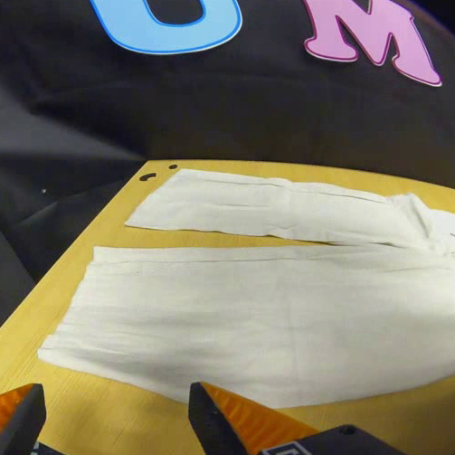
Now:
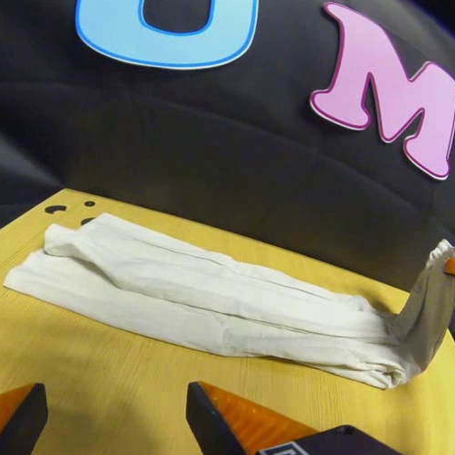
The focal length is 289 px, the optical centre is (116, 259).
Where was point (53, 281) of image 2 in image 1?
[166, 224]
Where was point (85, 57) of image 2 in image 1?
[127, 57]
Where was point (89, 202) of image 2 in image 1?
[172, 165]
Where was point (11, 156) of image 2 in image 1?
[98, 145]
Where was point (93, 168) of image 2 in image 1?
[167, 139]
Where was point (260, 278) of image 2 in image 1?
[322, 196]
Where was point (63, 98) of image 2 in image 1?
[123, 91]
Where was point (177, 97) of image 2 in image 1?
[208, 71]
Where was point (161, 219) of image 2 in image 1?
[234, 167]
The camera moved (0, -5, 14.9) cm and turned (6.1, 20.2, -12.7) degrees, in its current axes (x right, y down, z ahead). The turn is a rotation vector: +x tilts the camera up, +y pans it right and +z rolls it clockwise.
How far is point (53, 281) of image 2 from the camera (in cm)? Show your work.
Same point in image 1: (166, 224)
Lens distortion: too large to triangulate
Estimated depth ≈ 39.1 cm
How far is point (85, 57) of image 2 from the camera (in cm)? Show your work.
Same point in image 1: (127, 57)
Lens distortion: too large to triangulate
Estimated depth ≈ 38.4 cm
